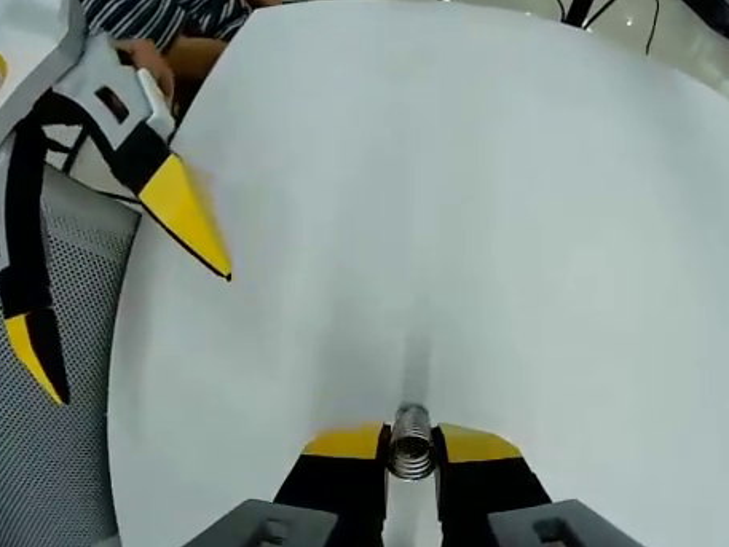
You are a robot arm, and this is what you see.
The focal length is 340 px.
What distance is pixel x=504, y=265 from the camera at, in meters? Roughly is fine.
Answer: 0.18 m
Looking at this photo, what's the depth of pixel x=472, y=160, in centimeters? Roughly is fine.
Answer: 20 cm
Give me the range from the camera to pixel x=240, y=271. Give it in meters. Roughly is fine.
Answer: 0.19 m
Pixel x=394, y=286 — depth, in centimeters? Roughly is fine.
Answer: 18 cm
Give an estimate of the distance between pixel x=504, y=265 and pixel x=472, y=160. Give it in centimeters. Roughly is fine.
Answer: 7 cm
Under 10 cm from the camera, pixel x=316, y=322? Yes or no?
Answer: No
